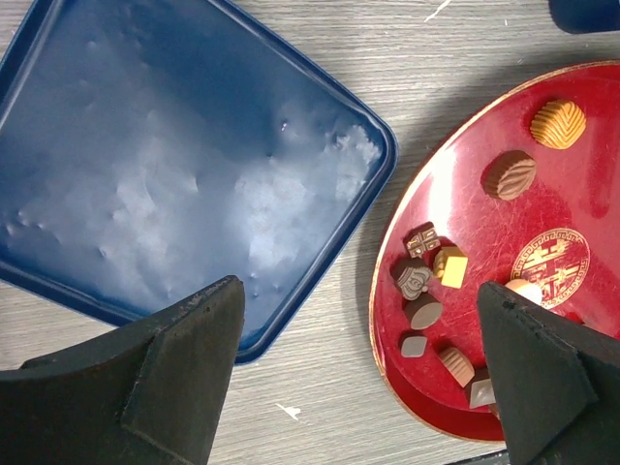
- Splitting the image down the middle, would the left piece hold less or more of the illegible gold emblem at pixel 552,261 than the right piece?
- less
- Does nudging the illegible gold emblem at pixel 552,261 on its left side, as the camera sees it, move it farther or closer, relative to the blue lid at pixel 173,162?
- farther
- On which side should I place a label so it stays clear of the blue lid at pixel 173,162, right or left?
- right
